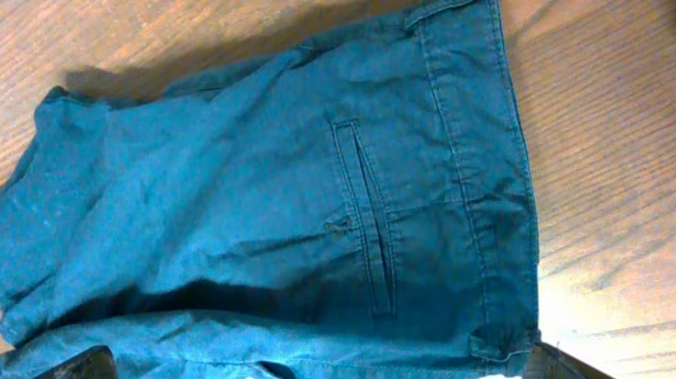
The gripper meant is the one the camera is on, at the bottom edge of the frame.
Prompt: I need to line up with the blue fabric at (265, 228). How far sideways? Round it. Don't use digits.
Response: Four centimetres to the left.

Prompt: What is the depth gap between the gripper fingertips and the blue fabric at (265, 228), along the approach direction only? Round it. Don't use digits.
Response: Twenty-two centimetres.

